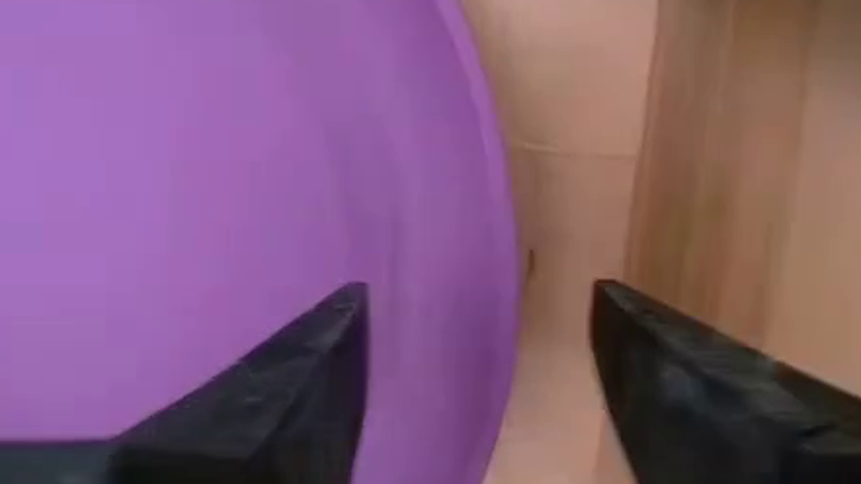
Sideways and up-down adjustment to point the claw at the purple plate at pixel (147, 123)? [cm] 6.7 centimetres left, 2.7 centimetres up.
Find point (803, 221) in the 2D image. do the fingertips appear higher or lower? Lower.
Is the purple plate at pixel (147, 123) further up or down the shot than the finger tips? Up.
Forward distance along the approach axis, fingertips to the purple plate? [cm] 3.0 centimetres.
